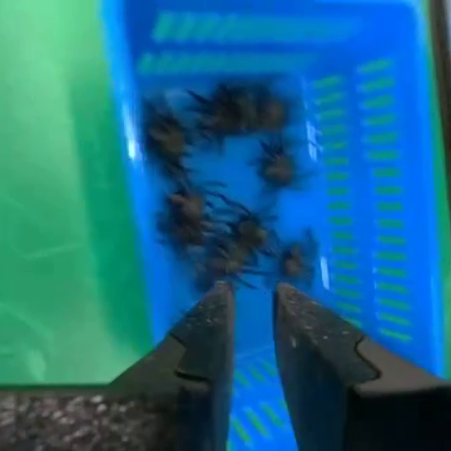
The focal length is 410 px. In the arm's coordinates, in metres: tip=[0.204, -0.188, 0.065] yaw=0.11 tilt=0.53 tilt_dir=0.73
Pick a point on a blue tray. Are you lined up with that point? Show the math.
Blue tray: pixel (363, 188)
Spot straight below the gripper: (174, 269)
Offset right in the image ≈ 0.076 m
Offset up in the image ≈ 0.033 m
Image right, in the arm's axes = (cos(yaw), sin(yaw)) = (cos(0.11), sin(0.11)) = (0.994, 0.110)
Image up, in the arm's axes = (-sin(yaw), cos(yaw)) = (-0.110, 0.994)
Move = offset right × image right + offset up × image up = 0.076 × (0.994, 0.110) + 0.033 × (-0.110, 0.994) = (0.072, 0.041) m
Goal = tip + move = (0.204, -0.188) + (0.072, 0.041) = (0.276, -0.147) m
Distance to move = √(0.072² + 0.041²) = 0.083 m
Lined up (within 0.02 m)? 0.083 ≥ 0.02, so no
